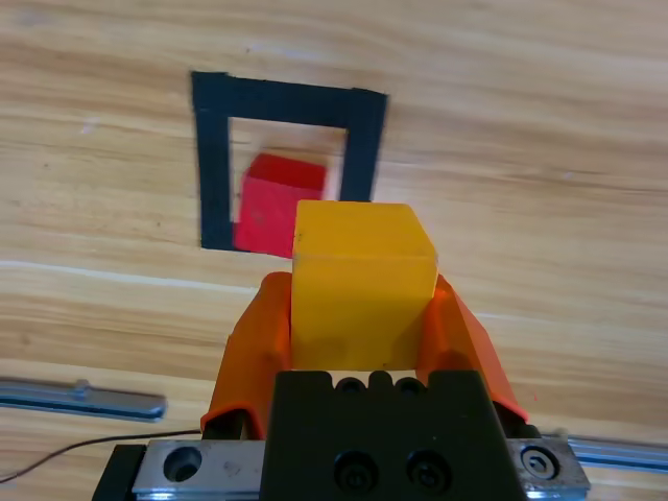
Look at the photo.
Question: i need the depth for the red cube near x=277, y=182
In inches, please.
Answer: 7.7

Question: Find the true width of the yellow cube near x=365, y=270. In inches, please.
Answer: 1.6

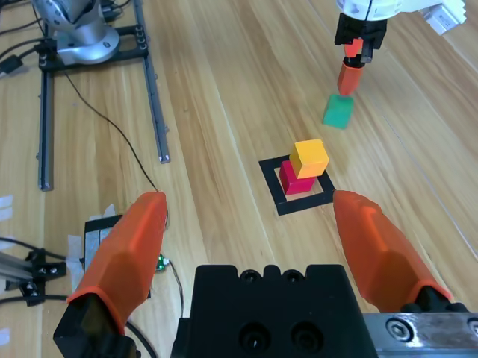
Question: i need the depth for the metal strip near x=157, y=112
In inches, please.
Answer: 20.4

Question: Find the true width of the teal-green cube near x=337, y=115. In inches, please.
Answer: 1.7

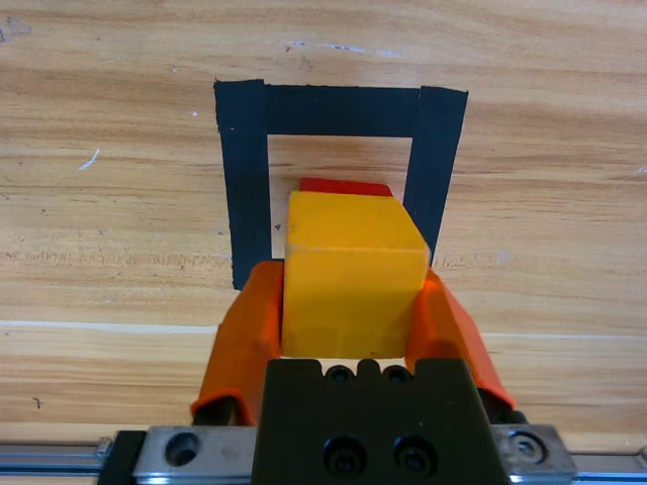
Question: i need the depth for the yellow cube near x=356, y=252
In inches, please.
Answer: 4.4

